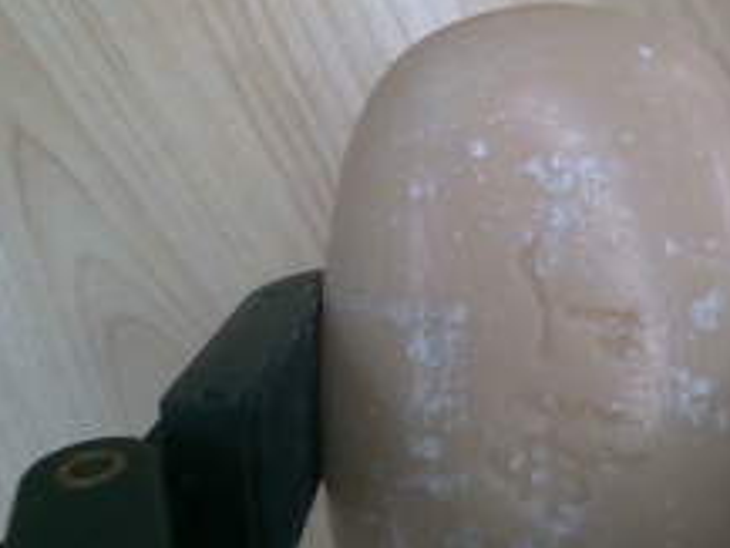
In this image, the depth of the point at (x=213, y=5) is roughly 0.174 m.
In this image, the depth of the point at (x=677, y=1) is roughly 0.167 m.
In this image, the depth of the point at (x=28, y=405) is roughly 0.167 m.
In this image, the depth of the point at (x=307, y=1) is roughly 0.173 m.
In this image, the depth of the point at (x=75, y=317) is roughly 0.169 m.
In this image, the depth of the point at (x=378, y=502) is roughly 0.077 m.
